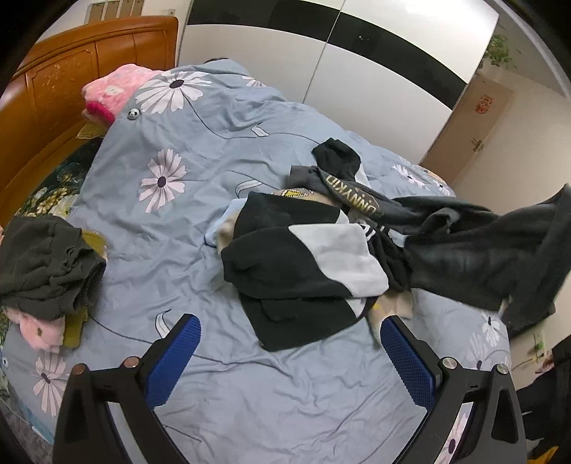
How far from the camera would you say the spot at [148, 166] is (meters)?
Approximately 0.437 m.
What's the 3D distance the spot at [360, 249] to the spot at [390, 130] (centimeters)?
Approximately 149.9 cm.
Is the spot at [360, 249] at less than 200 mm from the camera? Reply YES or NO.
NO.
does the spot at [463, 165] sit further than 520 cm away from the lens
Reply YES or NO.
NO.
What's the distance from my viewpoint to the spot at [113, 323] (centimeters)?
Approximately 30.6 cm.
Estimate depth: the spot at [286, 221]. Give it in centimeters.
Approximately 41.2 cm.
